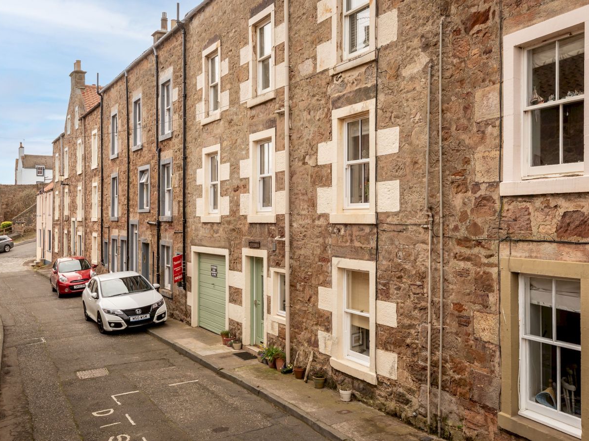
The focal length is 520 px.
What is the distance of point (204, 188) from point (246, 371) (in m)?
6.07

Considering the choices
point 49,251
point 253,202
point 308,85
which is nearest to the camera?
point 308,85

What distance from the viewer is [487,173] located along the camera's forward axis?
22.5 ft

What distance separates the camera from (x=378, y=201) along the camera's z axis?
8.73 metres

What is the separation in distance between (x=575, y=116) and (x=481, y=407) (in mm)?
3880

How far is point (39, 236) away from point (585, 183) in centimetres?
4641

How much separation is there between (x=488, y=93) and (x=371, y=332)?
4.32 meters

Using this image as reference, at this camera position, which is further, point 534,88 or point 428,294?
point 428,294

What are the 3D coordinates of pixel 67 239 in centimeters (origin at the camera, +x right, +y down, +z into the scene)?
(-1522, 130, 3454)

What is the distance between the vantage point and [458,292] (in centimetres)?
728

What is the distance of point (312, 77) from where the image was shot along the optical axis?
10.4 metres

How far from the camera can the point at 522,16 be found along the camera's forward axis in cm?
636

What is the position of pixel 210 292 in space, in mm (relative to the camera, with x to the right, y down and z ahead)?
(-2456, 2125, 15165)

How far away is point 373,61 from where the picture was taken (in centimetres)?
879

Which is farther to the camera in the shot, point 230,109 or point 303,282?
point 230,109

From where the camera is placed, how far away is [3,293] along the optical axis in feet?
84.9

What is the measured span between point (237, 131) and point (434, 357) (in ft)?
26.2

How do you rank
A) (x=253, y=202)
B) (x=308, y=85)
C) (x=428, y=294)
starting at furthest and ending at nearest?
(x=253, y=202) → (x=308, y=85) → (x=428, y=294)

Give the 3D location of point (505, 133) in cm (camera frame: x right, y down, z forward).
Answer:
(267, -111, 657)

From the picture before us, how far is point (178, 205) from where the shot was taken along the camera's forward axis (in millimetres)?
17011

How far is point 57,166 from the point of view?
3840cm

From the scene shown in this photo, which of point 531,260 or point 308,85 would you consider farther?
point 308,85

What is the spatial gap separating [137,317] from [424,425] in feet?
33.8
